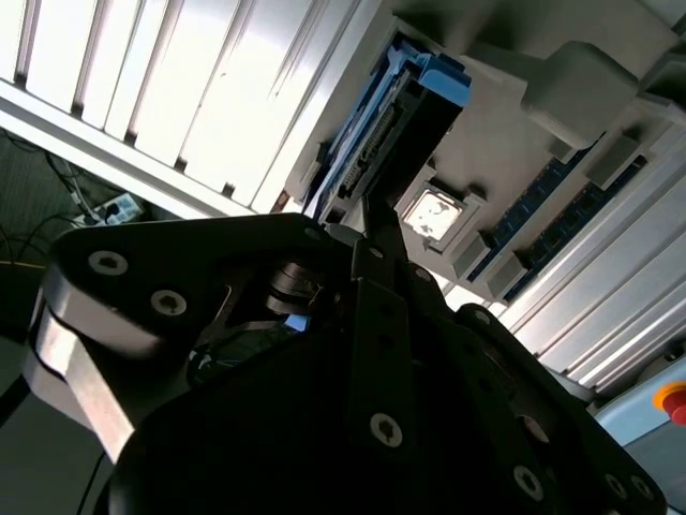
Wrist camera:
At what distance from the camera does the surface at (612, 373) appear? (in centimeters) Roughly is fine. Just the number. 41
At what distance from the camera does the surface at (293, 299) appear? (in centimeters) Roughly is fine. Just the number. 11
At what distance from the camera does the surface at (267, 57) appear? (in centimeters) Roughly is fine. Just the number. 28
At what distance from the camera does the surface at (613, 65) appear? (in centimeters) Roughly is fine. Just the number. 14
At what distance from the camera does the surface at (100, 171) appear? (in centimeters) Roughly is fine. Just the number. 32
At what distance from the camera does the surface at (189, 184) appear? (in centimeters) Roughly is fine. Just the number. 33
